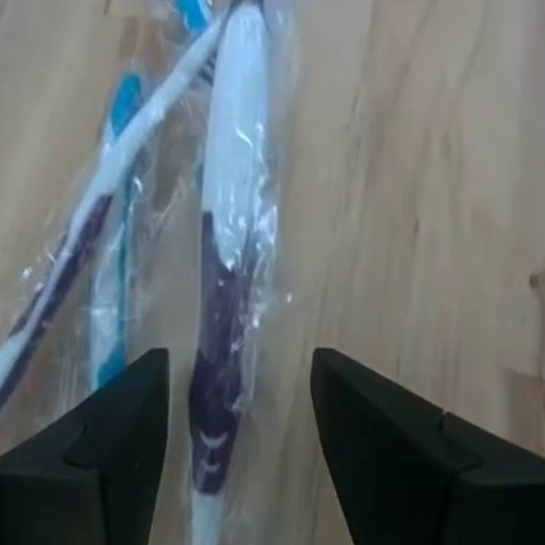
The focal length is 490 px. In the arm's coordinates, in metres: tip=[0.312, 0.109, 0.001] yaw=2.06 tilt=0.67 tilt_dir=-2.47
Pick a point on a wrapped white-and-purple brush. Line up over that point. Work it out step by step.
Wrapped white-and-purple brush: at (221, 303)
Spot straight below the gripper: (253, 368)
Gap right in the picture ~ -0.006 m
Gap up in the picture ~ 0.016 m
Picture right, in the arm's axes = (cos(yaw), sin(yaw)) = (cos(2.06), sin(2.06)) = (-0.470, 0.883)
Picture up, in the arm's axes = (-sin(yaw), cos(yaw)) = (-0.883, -0.470)
Move = gap right * picture right + gap up * picture up = -0.006 * (-0.470, 0.883) + 0.016 * (-0.883, -0.470) = (-0.011, -0.013) m
Goal = tip + move = (0.312, 0.109) + (-0.011, -0.013) = (0.301, 0.096) m
Length of the move = sqrt((-0.011)**2 + (-0.013)**2) = 0.017 m
Lined up before the move (within 0.02 m)? 0.017 < 0.02, so yes
